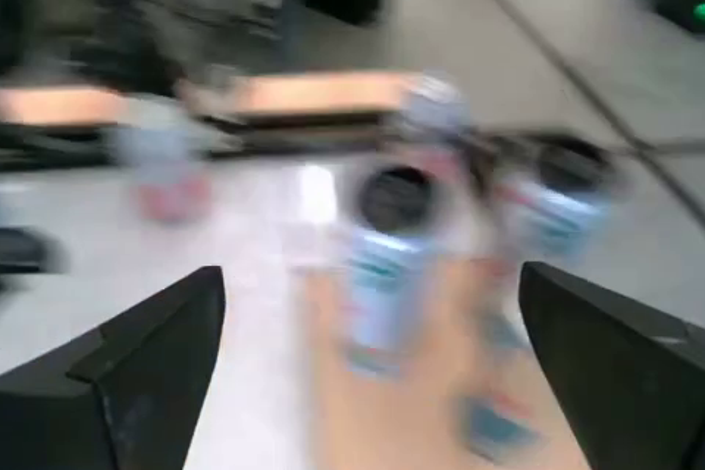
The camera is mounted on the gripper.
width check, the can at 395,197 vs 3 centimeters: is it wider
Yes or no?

Yes

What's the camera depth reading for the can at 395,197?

24.8 centimeters

